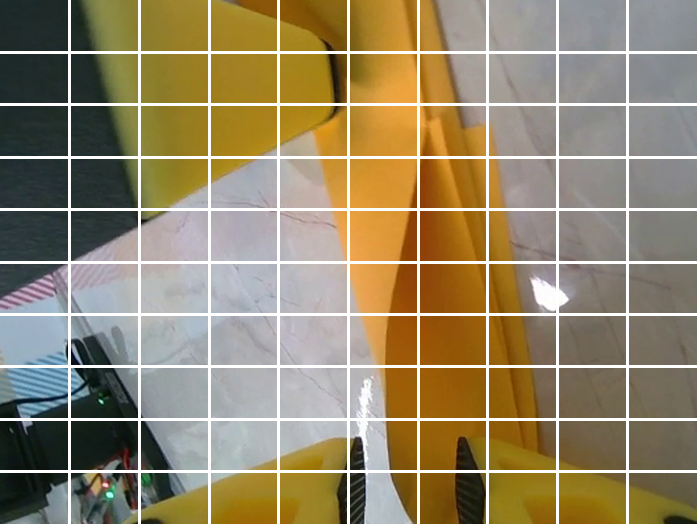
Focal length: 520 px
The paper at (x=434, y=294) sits 9.6 centimetres from the camera.
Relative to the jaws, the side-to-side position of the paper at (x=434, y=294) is 0.5 centimetres right.
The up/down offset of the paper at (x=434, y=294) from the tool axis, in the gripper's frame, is 2.6 centimetres up.
